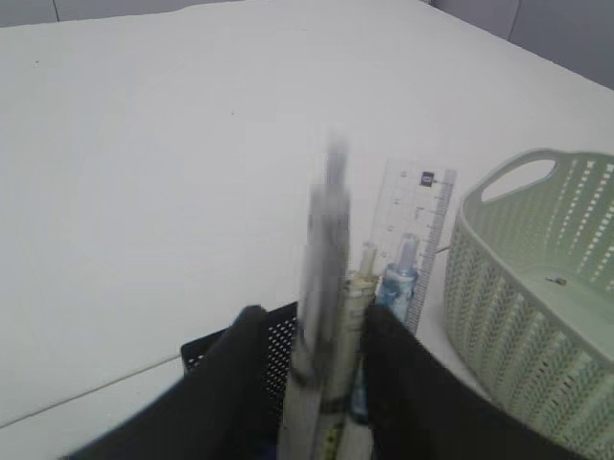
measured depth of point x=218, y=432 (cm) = 7
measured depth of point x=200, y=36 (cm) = 65
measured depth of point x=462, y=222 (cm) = 24
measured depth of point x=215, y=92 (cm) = 53
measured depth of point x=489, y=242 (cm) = 30
